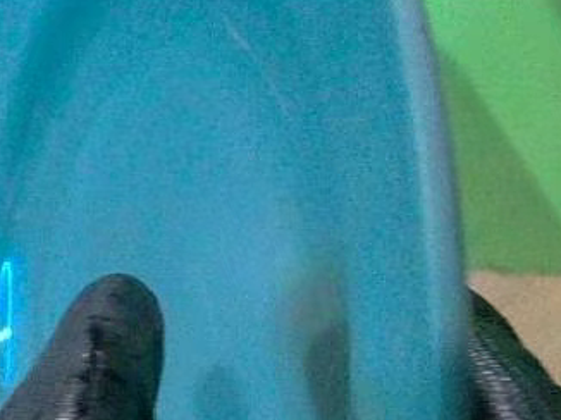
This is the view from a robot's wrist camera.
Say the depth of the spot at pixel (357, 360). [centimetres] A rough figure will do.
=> That's 7cm.
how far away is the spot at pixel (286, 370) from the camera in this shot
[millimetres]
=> Depth: 117mm.
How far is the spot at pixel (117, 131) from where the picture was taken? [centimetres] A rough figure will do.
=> Looks like 17cm.
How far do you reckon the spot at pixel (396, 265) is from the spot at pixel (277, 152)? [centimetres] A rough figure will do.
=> Straight line: 6cm.
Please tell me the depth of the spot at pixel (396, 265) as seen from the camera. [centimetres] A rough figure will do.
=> About 6cm from the camera.
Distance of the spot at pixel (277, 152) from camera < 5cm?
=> no
